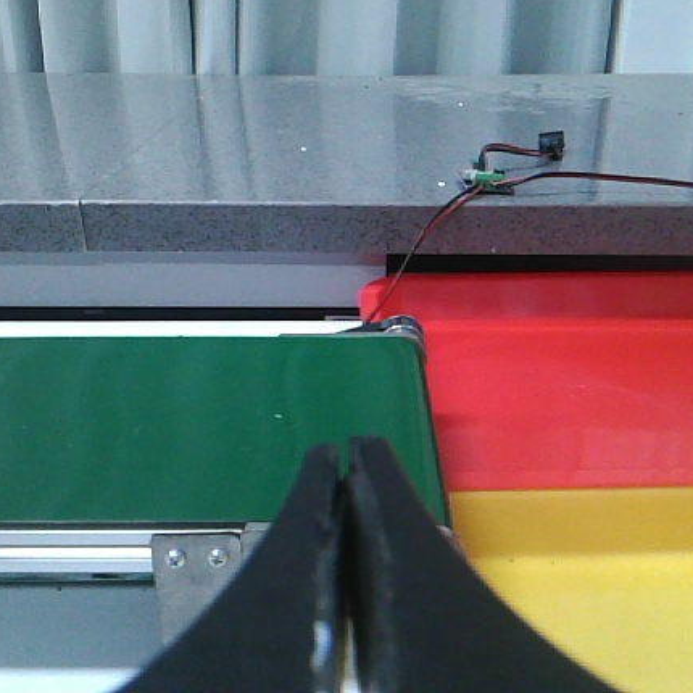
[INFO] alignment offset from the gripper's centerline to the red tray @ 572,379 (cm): right: 14.5 and down: 16.6
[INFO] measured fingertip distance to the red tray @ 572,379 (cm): 42.7
